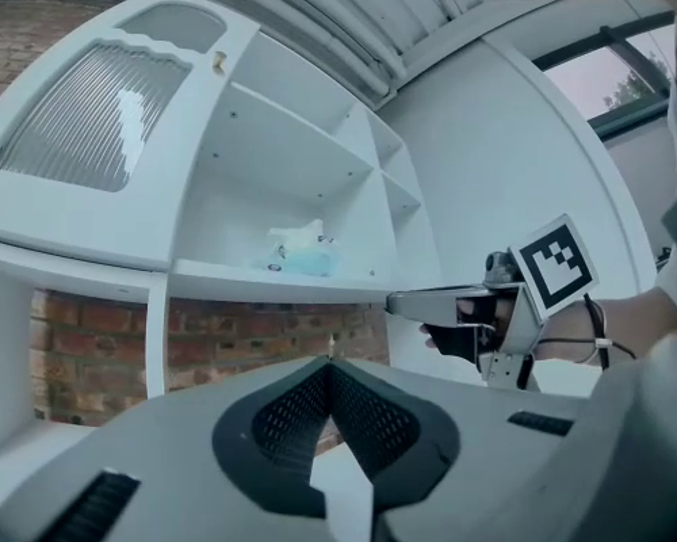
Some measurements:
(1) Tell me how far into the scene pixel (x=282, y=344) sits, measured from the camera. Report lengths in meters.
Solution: I'd say 0.54 metres.
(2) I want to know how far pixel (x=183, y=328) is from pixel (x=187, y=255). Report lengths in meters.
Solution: Looks like 0.16 metres.
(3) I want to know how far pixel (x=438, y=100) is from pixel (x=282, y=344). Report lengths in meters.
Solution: Around 1.47 metres.
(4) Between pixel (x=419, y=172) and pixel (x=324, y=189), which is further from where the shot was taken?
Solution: Pixel (x=419, y=172) sits farther back.
